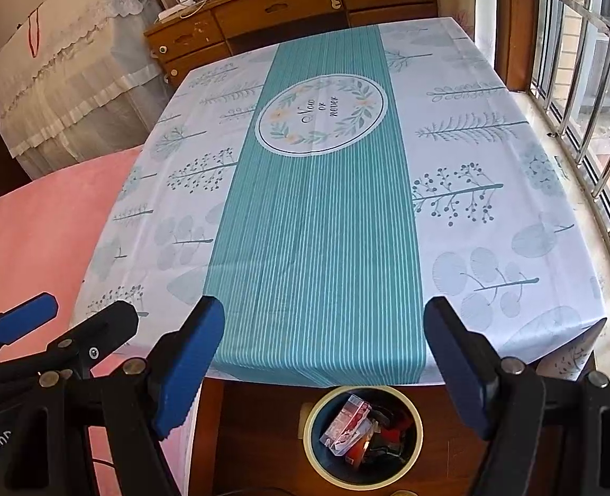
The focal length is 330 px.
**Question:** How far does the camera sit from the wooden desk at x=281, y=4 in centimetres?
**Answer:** 95.5

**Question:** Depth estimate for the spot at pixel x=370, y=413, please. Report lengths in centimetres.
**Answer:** 69.1

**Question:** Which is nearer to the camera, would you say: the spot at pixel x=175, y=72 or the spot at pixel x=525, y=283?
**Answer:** spot at pixel x=525, y=283

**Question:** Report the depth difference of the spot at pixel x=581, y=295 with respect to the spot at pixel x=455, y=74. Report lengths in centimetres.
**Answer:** -19.7

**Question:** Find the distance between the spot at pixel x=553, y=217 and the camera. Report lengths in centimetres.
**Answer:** 27.6

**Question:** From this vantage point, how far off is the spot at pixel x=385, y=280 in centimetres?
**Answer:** 30.6

